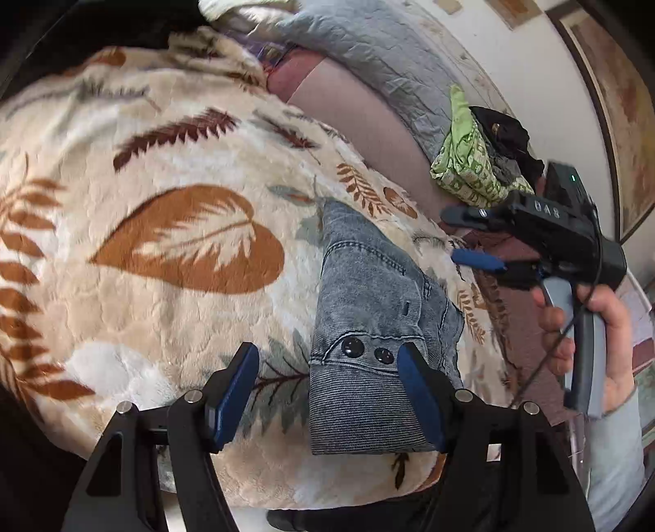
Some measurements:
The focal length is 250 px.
Input: I need the depth offset of the green patterned cloth seen at (466, 160) relative to the surface at (123, 174), please.
Output: ~42.0cm
Input: The surface at (163, 314) or the surface at (371, 251), which one's closer?
Output: the surface at (163, 314)
Input: Distance, the surface at (123, 174) to the cream leaf-print blanket seen at (163, 205)?
Output: ~5.0cm
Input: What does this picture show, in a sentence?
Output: It shows a folded denim garment on a leaf-print blanket, with gripper jaws in the foreground and a hand holding a second gripper on the right.
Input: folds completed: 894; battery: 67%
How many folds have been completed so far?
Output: So far, 894 folds have been completed.
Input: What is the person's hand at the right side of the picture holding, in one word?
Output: Gripper
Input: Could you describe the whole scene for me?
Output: A cream blanket printed with brown and grey leaves covers most of the view, with a folded piece of grey denim lying on it. Two dark gripper jaws with blue pads reach in from the bottom, and at the right a hand holds another black gripper device. Behind them are a pink padded surface, a grey quilted cover, a green patterned cloth and framed pictures on a pale wall.
Input: Check if the cream leaf-print blanket seen at (163, 205) is closer to camera than the surface at (513, 337). Answer yes or no.
Output: yes
